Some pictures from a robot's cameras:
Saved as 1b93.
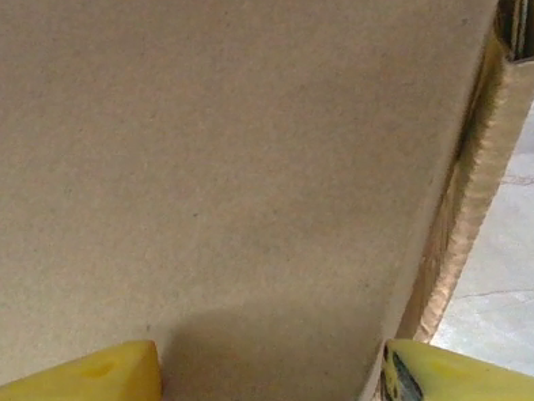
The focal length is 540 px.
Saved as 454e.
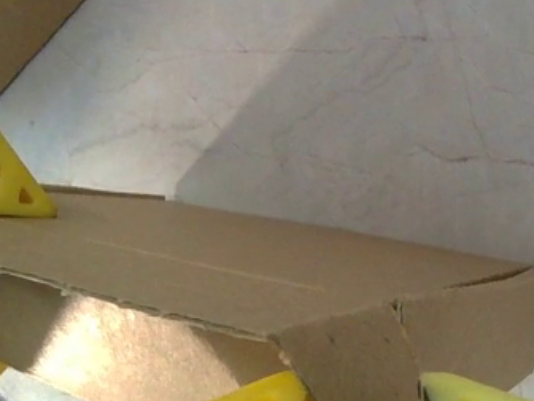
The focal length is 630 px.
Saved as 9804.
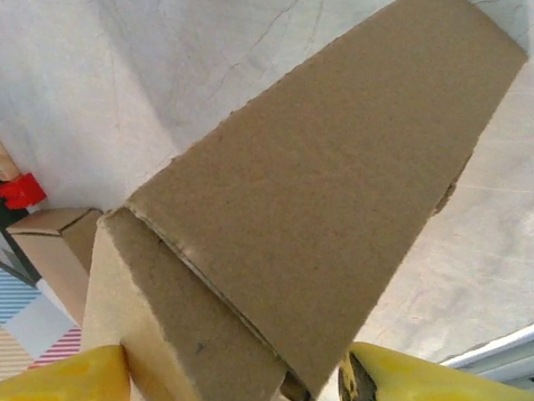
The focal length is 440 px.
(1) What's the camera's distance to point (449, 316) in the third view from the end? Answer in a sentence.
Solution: Relative to the camera, point (449, 316) in the third view from the end sits at a depth of 19 centimeters.
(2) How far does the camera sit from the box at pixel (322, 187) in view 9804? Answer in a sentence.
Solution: The estimated depth of the box at pixel (322, 187) in view 9804 from the camera is 9 centimeters.
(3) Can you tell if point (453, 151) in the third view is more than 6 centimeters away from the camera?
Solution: yes
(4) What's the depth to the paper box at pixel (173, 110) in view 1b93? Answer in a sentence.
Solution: Seen from the camera, the paper box at pixel (173, 110) in view 1b93 lies at a depth of 10 centimeters.
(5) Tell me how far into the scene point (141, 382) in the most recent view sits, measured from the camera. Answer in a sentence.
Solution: Point (141, 382) in the most recent view sits 9 centimeters from the camera.
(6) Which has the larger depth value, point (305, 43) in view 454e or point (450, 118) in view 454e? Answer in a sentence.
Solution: Between point (305, 43) in view 454e and point (450, 118) in view 454e, the one lying at greater depth is point (305, 43) in view 454e.
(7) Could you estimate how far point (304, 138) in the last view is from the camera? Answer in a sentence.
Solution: Along the camera's viewing axis, point (304, 138) in the last view is 9 centimeters out.
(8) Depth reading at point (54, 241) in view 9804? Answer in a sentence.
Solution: The scene depth at point (54, 241) in view 9804 is 39 centimeters.
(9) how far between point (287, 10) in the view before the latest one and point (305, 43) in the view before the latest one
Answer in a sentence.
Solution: Between point (287, 10) in the view before the latest one and point (305, 43) in the view before the latest one, the distance is 2 centimeters.
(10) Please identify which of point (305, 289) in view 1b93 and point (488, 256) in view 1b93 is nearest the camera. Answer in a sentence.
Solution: In the comparison between point (305, 289) in view 1b93 and point (488, 256) in view 1b93, the closer to the camera is point (305, 289) in view 1b93.
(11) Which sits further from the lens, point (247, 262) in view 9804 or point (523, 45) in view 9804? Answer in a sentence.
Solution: Comparing point (523, 45) in view 9804 with point (247, 262) in view 9804, the object at greater depth is point (523, 45) in view 9804.
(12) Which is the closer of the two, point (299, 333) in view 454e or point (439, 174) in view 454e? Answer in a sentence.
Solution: Between point (299, 333) in view 454e and point (439, 174) in view 454e, the one more in the foreground is point (299, 333) in view 454e.
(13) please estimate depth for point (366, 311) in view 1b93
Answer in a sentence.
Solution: The distance between the lens and point (366, 311) in view 1b93 is 9 centimeters.
